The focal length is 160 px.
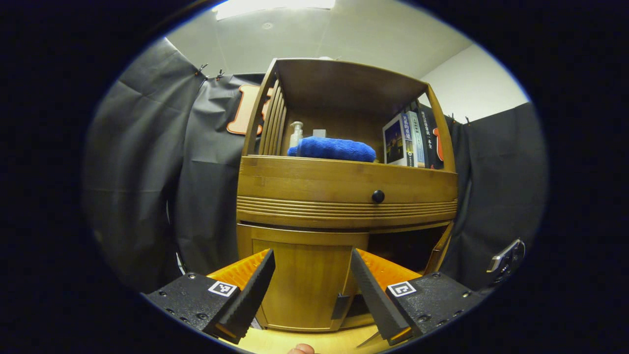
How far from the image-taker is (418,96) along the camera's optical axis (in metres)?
0.46

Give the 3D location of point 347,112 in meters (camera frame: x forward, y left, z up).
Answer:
(0.674, -0.160, 0.356)

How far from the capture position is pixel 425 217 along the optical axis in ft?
0.93

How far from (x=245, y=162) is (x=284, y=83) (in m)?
0.46

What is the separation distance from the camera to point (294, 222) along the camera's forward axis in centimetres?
27.8

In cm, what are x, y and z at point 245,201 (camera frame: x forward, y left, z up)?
(27.7, 13.0, -4.9)

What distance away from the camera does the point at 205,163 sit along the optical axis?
0.54 m

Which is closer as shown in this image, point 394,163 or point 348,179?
point 348,179

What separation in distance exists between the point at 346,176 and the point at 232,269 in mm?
248

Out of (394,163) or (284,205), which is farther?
(394,163)

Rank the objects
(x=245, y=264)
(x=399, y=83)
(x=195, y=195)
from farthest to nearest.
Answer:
(x=195, y=195) > (x=399, y=83) > (x=245, y=264)

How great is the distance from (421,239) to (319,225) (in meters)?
0.42

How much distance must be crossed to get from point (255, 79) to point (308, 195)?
2.758 ft

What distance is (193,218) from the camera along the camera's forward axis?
0.49m

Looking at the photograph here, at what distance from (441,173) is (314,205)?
32.5 cm

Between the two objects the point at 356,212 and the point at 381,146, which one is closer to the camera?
the point at 356,212

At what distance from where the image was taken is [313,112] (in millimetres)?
666

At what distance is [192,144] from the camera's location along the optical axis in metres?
0.51

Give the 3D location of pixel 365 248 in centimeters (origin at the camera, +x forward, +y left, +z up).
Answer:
(28.2, -10.7, -16.2)

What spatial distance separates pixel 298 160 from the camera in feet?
0.94

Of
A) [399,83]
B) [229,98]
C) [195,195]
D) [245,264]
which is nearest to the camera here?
[245,264]

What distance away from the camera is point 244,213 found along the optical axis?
275mm

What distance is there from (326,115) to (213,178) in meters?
0.59
